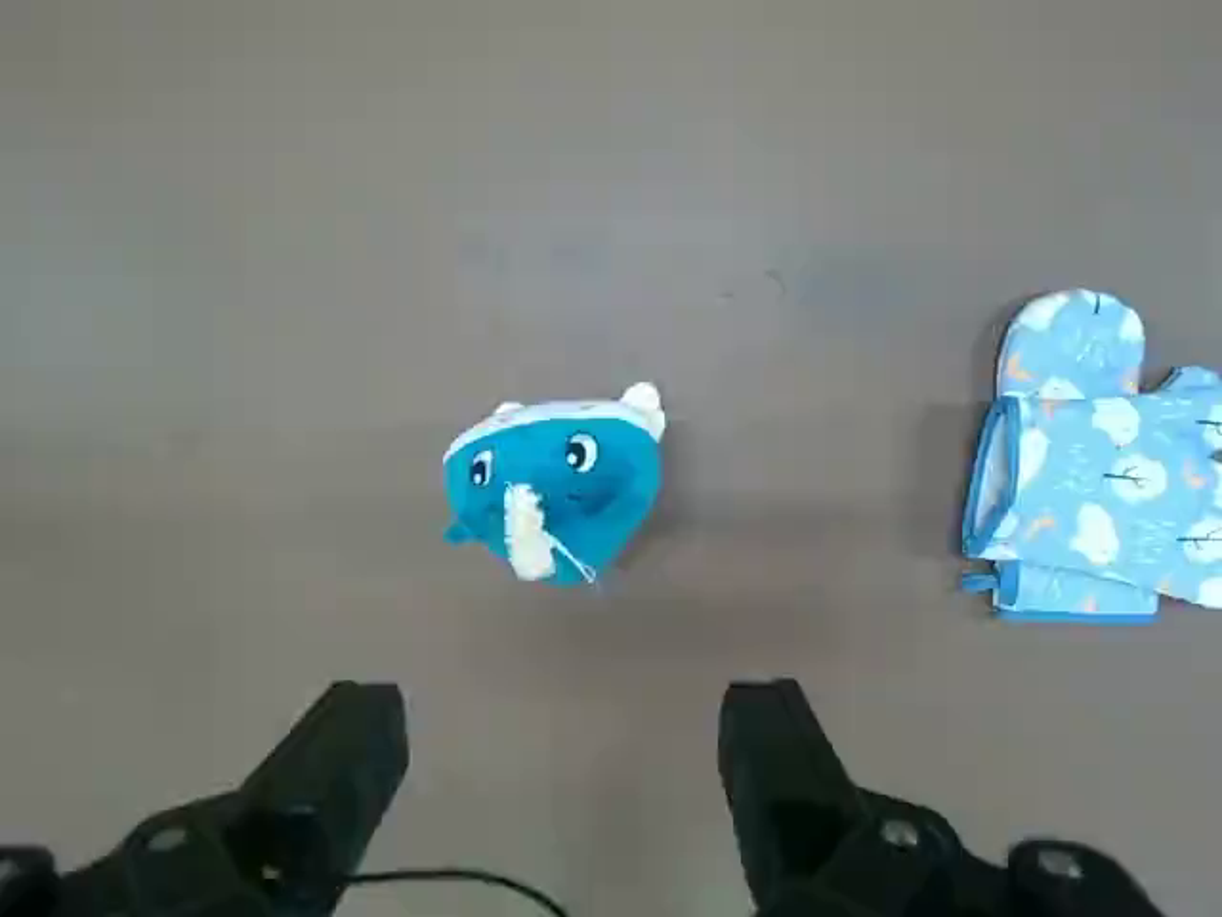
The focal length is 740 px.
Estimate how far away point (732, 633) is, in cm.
62.4
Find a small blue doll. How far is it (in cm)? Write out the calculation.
Location: (554, 482)
Endpoints: (446, 492), (660, 480)
Size in pixels = √((660 − 446)² + (492 − 480)²) = 214 px
Physical size ≈ 13.3 cm
Depth = focal length × physical size / size in pixels = 740 × 13.3 / 214 = 46.0 cm
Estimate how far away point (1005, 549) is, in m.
0.579
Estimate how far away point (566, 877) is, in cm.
66.4
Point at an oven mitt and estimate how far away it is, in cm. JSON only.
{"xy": [1100, 488], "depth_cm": 56.8}
